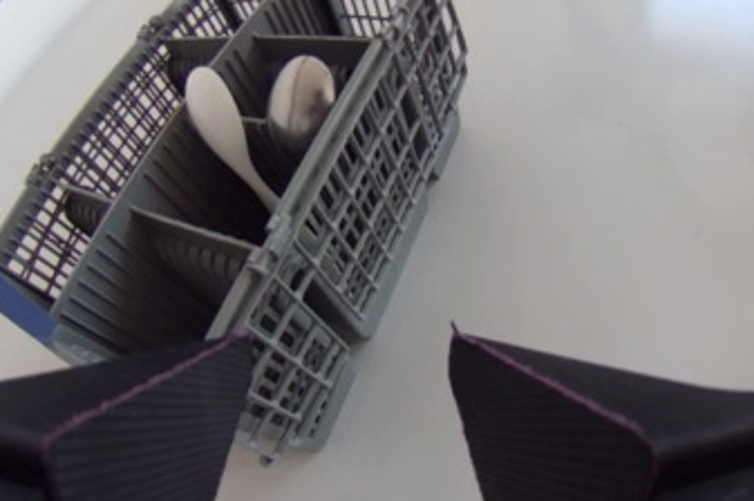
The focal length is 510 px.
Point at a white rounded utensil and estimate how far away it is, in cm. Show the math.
Location: (303, 95)
Edge pixels: (278, 144), (319, 62)
Span in the image = sqrt((319 - 278)^2 + (144 - 62)^2) = 92 px
Real span: about 3.4 cm
Depth = focal length * real span / span in the image = 510 * 3.4 / 92 = 18.8 cm
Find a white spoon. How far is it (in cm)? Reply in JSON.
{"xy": [213, 108], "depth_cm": 19.5}
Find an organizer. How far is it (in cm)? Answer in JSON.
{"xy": [148, 260], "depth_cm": 20.2}
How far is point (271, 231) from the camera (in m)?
0.151
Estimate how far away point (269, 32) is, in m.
0.238
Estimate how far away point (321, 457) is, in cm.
22.3
